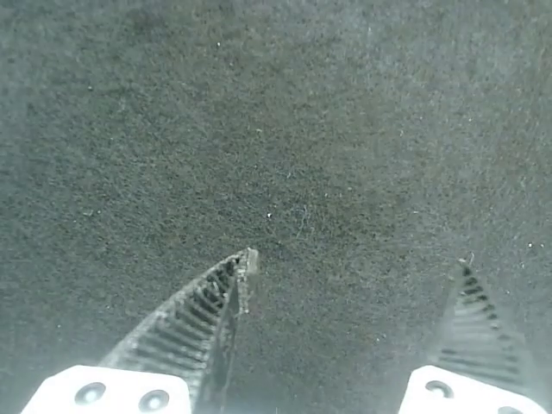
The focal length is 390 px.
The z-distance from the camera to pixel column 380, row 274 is 15 cm.
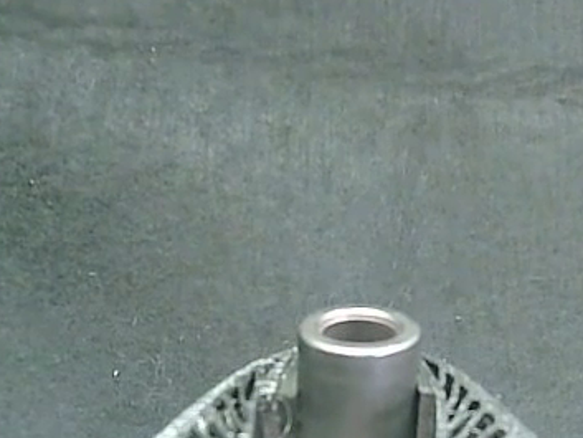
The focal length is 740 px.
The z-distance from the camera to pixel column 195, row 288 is 25 cm.
